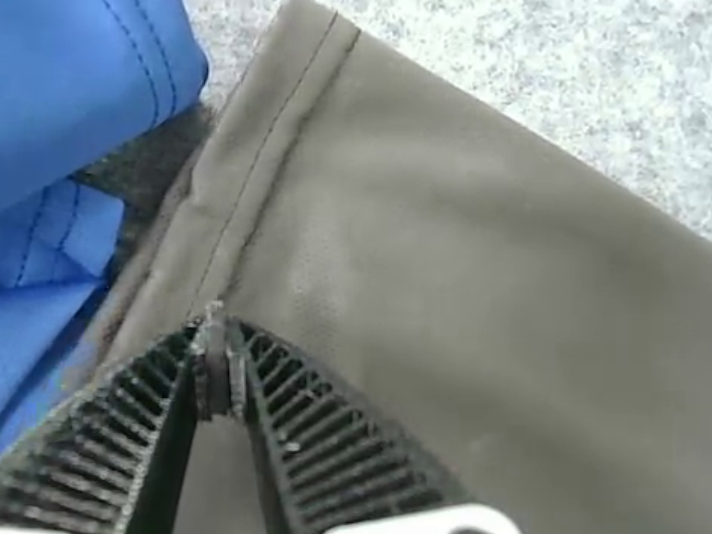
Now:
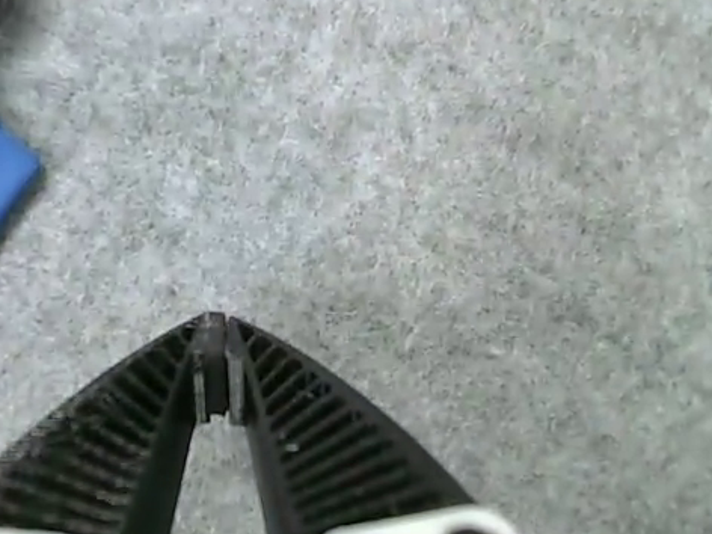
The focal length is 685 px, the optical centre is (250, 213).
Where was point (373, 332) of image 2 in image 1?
out of view
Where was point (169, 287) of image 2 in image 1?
hidden
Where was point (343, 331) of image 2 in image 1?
out of view
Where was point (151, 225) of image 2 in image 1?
hidden
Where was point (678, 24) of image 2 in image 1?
out of view
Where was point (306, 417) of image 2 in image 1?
on the gripper
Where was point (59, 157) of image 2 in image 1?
hidden
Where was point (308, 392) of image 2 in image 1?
on the gripper
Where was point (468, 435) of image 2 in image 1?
out of view
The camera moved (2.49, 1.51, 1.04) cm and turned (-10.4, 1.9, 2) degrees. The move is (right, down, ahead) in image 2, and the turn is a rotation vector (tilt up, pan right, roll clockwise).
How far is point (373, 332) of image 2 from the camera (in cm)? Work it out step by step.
Match in image 1: out of view, so can't triangulate
Estimated depth ≈ 15.2 cm
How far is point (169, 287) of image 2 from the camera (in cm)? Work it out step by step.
Match in image 1: hidden, so can't triangulate
Estimated depth ≈ 14.8 cm
